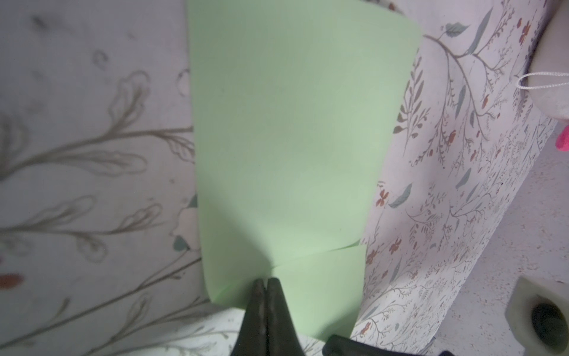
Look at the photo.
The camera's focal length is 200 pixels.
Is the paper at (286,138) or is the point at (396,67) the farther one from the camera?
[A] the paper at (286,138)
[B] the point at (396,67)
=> [B]
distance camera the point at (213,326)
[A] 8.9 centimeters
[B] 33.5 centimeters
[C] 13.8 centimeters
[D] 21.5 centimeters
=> [A]
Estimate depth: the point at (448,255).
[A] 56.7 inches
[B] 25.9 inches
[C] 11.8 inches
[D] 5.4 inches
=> [C]
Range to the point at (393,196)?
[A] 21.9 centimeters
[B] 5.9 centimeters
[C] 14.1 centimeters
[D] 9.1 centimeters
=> [C]
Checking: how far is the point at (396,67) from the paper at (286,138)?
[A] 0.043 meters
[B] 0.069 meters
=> [B]
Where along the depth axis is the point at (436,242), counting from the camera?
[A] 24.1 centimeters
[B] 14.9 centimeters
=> [A]
